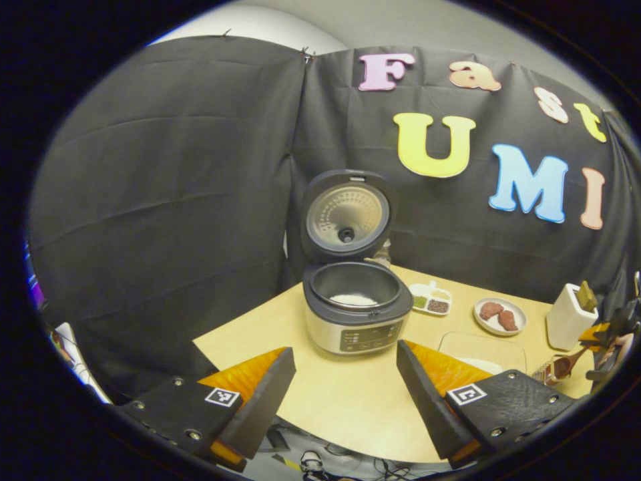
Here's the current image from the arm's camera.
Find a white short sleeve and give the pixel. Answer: No white short sleeve visible.
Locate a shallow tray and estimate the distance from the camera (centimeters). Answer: (482,349), 39.1 centimetres
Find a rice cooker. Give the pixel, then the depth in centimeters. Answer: (353,314), 39.5 centimetres
